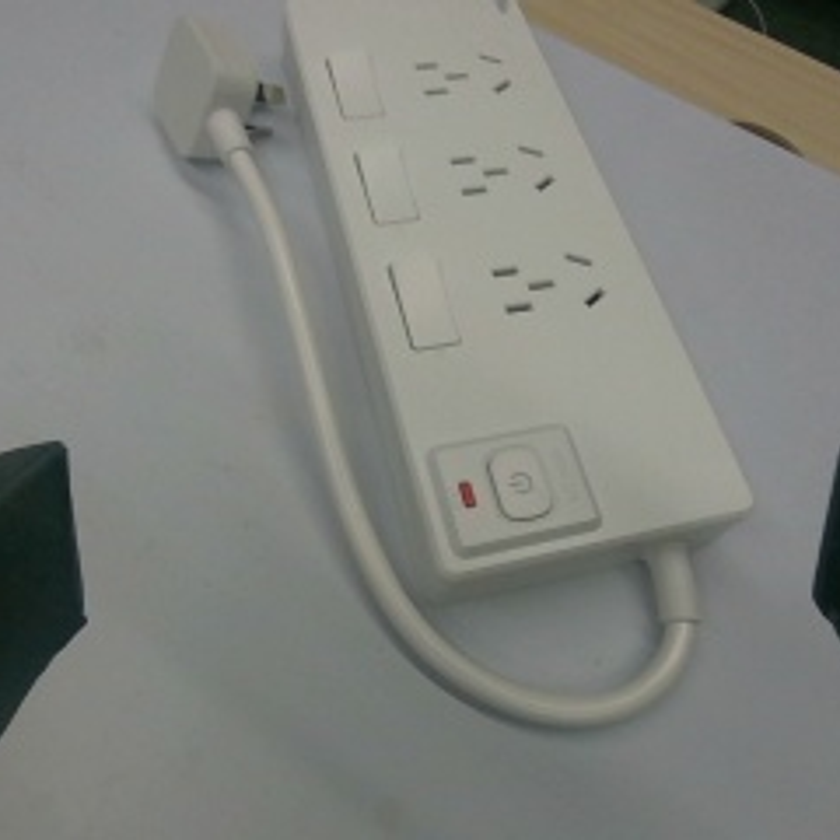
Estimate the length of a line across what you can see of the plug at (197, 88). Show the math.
Actual size ≈ 3.9 cm
Edge pixels: (159, 122), (243, 48)
Size in the image = √((243 − 159)² + (122 − 48)²) = 112 px
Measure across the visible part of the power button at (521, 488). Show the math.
Actual size ≈ 1.8 cm
Edge pixels: (510, 450), (531, 521)
Size in the image = √((531 − 510)² + (521 − 450)²) = 74 px
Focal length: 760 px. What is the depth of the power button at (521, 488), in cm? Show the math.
Distance = focal length × actual size / size in the image = 760 × 1.8 / 74 = 18.5 cm
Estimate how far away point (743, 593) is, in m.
0.21
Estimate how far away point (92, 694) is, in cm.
18.2
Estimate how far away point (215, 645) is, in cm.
19.0
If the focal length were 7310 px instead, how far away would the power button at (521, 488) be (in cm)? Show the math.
Distance = focal length × actual size / size in the image = 7310 × 1.8 / 74 = 177.8 cm
